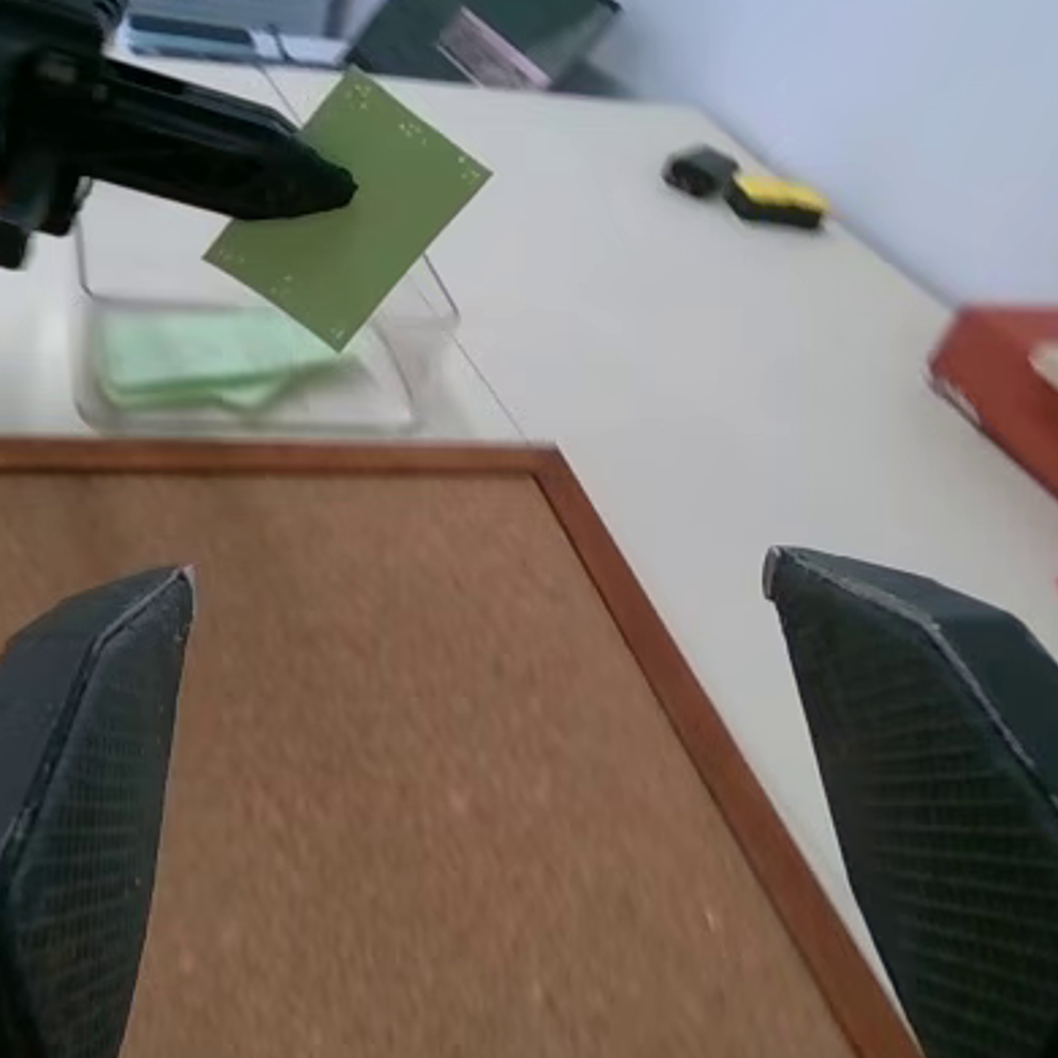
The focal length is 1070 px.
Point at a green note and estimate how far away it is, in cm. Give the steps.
Location: (326, 269)
Endpoints: (276, 306), (421, 120)
Size in pixels = sqrt((421 - 276)^2 + (306 - 120)^2) = 236 px
Physical size: about 7.5 cm
Depth = focal length * physical size / size in pixels = 1070 * 7.5 / 236 = 34.0 cm
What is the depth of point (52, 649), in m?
0.078
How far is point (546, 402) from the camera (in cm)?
51.5
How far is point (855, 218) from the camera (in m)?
0.893
